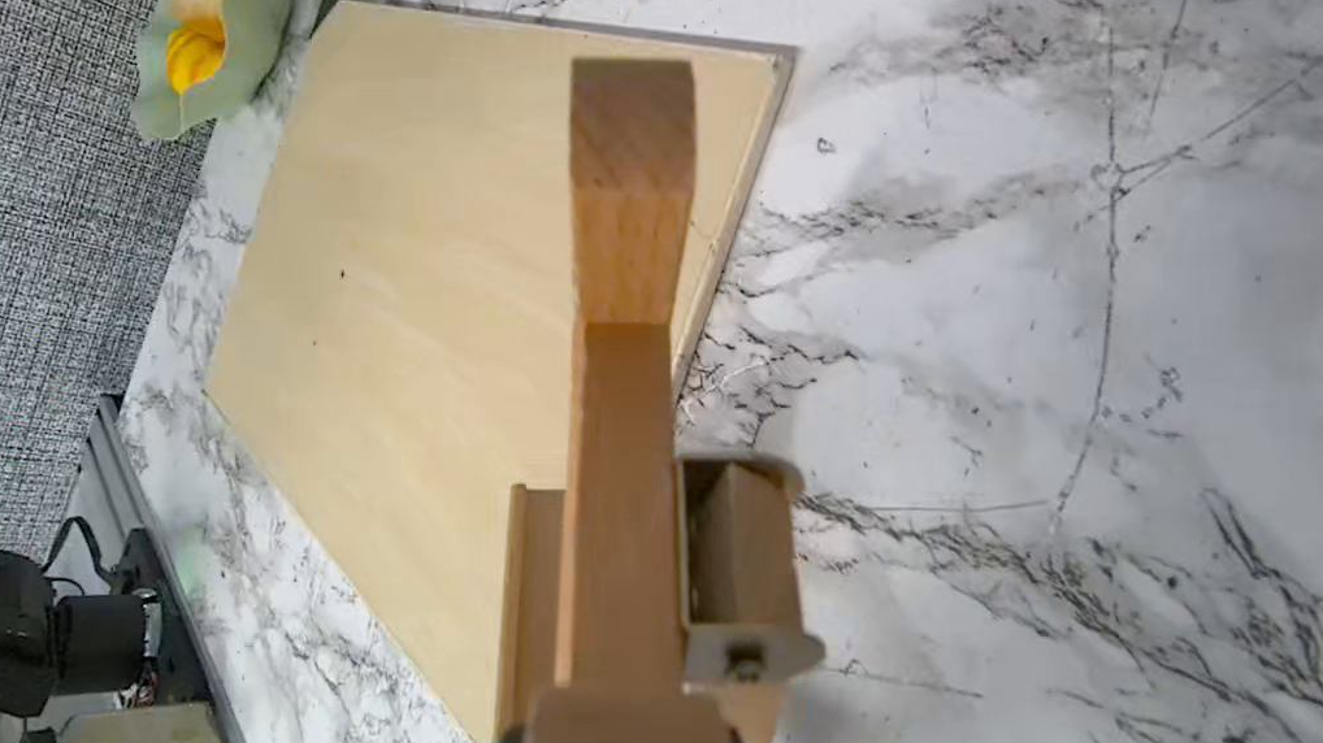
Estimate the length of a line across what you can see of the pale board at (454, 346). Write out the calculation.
Physical span ≈ 29.5 cm
Opposite edges: (369, 606), (560, 27)
Span in pixels = √((560 − 369)² + (606 − 27)²) = 610 px
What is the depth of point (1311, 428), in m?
0.203
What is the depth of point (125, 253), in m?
0.854
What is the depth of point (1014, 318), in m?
0.255
